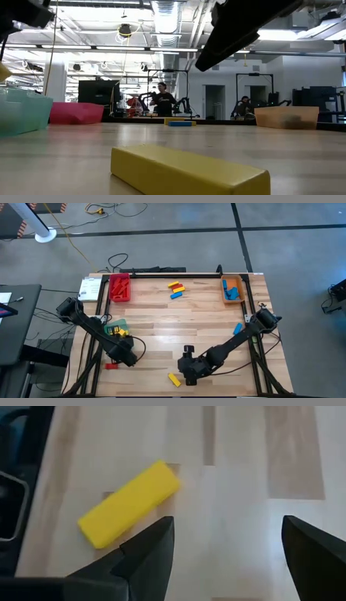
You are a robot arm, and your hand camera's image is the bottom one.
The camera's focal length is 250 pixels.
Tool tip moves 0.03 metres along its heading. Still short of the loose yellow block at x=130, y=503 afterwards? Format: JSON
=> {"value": true}
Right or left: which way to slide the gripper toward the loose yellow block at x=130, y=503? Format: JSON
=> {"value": "left"}
